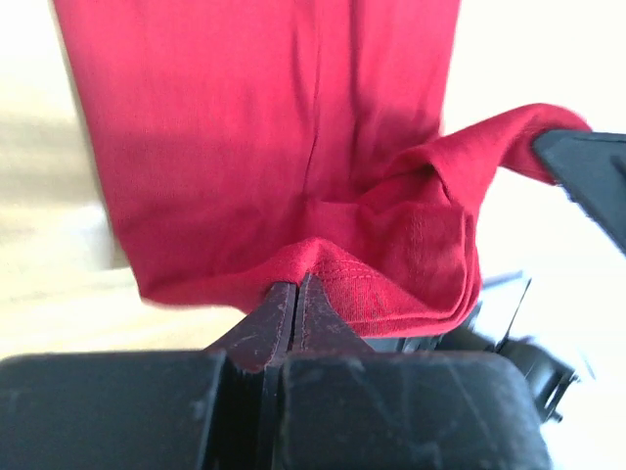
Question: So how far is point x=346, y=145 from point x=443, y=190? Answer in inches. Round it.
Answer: 3in

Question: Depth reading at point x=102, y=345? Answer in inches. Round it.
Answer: 8in

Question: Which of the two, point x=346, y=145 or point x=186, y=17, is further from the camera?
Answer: point x=346, y=145

